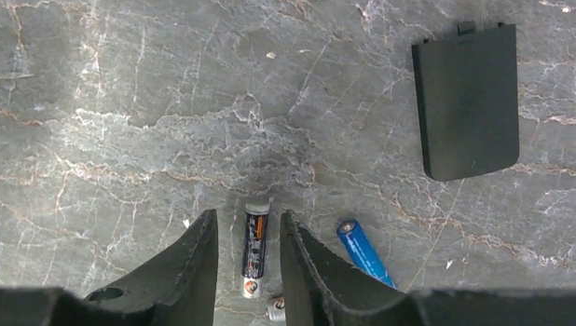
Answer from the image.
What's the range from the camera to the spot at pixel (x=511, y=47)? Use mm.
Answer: 160 millimeters
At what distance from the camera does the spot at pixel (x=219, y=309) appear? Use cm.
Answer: 17.7 centimeters
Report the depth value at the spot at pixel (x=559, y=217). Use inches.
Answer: 7.4 inches
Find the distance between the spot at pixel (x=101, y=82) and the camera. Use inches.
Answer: 5.8 inches
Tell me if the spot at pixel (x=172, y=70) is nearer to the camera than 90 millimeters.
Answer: No
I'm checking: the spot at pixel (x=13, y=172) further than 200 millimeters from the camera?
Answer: No
